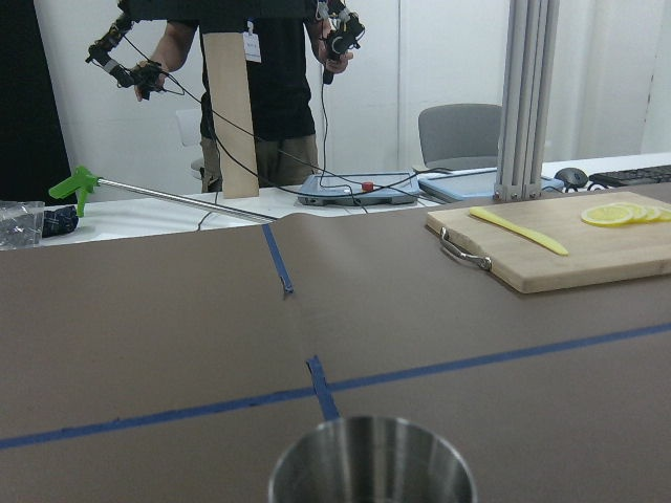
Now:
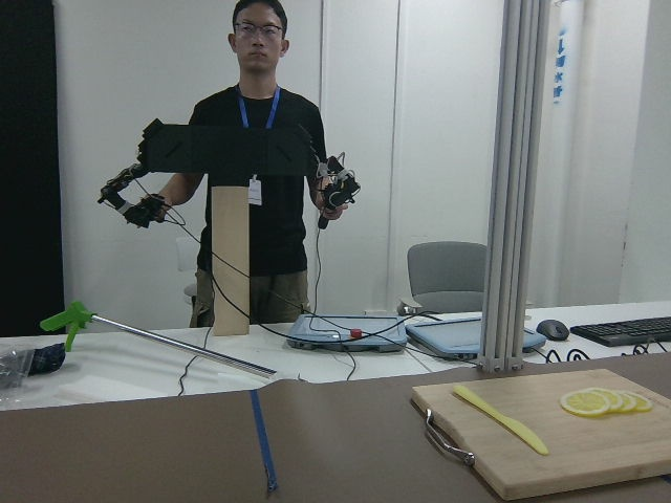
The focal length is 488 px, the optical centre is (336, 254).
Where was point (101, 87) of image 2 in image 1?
out of view
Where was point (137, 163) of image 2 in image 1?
[120, 13]
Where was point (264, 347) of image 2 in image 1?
[275, 205]
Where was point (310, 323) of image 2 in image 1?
[320, 181]
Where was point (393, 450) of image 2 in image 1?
[409, 262]
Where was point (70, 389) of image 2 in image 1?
hidden
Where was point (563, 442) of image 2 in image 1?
[583, 245]
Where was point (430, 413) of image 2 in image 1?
[445, 231]
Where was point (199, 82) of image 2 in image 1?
out of view
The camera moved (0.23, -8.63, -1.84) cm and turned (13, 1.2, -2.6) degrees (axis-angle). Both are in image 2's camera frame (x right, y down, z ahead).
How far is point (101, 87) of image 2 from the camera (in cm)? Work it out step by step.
In image 1: out of view, so can't triangulate
Estimated depth ≈ 235.7 cm
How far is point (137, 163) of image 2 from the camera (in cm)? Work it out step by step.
In image 1: (120, 13)
Lens distortion: small
With the camera's turn undone = (120, 13) rotated by (-13, -1.2, 2.6) degrees = (134, 129)
Shift in y = 129 − 163 = -34 px
Pixels from centre = 129 − 254 = -125 px
Depth = (focal length × move down − pixels from centre × move ahead) ÷ shift = (488 × (-8.63) − (-125) × (-1.84)) ÷ (-34) = (-4211.44 − 230) ÷ (-34) = -4441.44 ÷ (-34) = 130.6 cm
